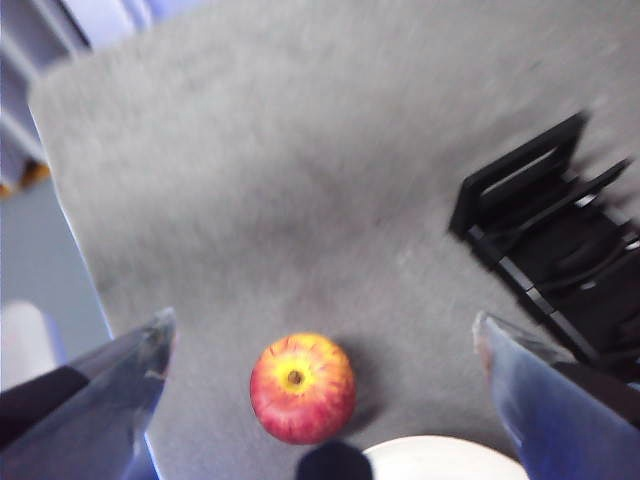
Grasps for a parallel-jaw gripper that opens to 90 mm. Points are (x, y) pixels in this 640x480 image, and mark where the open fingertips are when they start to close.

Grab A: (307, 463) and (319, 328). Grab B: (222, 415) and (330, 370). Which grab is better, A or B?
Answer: A

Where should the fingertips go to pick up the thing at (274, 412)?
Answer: [[251, 436], [356, 349]]

